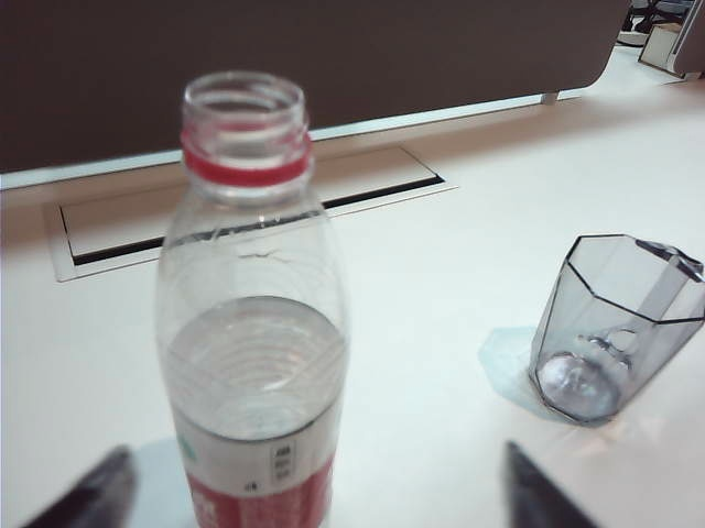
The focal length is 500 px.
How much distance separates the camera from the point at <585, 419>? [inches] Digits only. 12.6
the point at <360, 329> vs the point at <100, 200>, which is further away point at <100, 200>
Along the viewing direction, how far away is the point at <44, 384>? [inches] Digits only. 12.2
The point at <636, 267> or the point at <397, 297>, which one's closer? point at <636, 267>
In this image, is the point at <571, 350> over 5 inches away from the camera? yes
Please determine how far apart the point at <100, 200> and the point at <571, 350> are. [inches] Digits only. 16.6
